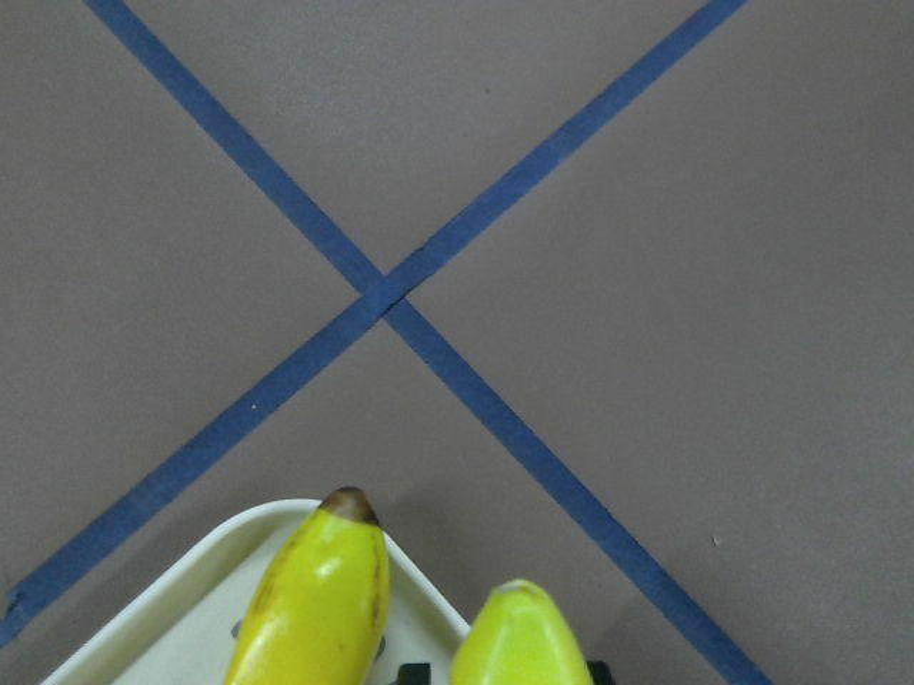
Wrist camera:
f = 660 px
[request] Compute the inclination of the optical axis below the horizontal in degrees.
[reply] 74 deg
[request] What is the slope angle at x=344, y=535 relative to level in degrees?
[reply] 30 deg
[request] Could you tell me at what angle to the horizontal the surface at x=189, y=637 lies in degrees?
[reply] 2 deg
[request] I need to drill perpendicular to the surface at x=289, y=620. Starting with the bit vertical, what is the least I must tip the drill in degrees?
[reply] 12 deg
